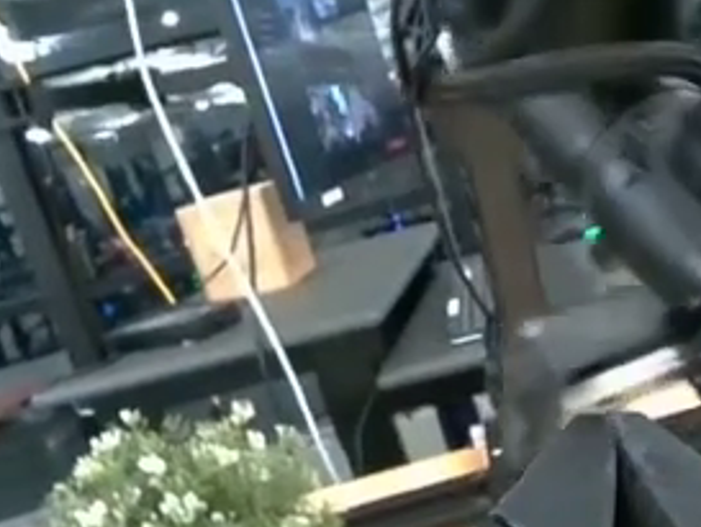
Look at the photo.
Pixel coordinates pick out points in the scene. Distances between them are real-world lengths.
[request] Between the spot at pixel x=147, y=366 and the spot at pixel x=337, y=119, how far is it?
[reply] 15.5 in
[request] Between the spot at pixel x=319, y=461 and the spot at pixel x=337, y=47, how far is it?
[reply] 21.7 in
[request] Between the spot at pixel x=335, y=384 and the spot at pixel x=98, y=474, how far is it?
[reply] 21.1 in
